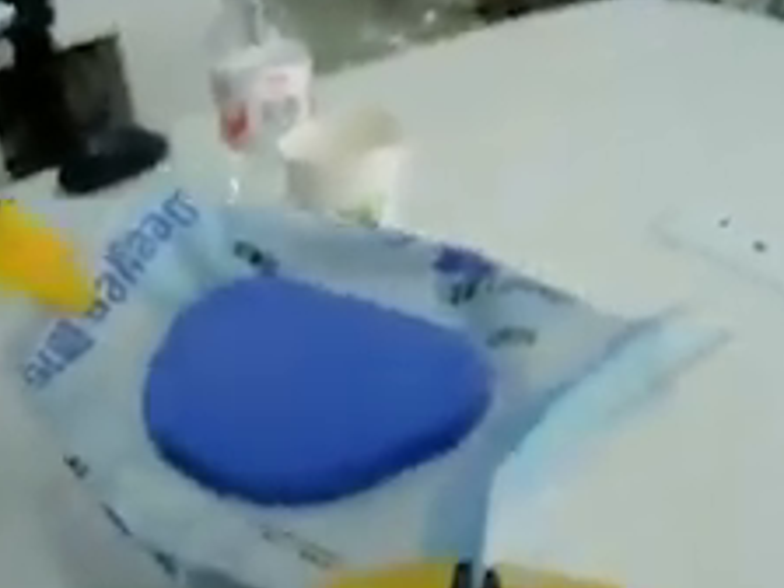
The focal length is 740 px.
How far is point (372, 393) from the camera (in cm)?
17.1
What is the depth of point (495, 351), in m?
0.17
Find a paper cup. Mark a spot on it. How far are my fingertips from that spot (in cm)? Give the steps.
Where the fingertips would meet: at (536, 544), depth ~ 12.8 cm
Paper cup: at (344, 159), depth ~ 38.4 cm
Forward = object depth - fingertip depth = 38.4 - 12.8 = 25.6 cm
Right of the fingertips ~ -7.9 cm
Down from the fingertips ~ -9.9 cm
Straight-line distance = sqrt(forward**2 + right**2 + down**2) = sqrt(25.6**2 + (-7.9)**2 + (-9.9)**2) = 28.6 cm
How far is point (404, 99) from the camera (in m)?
0.67
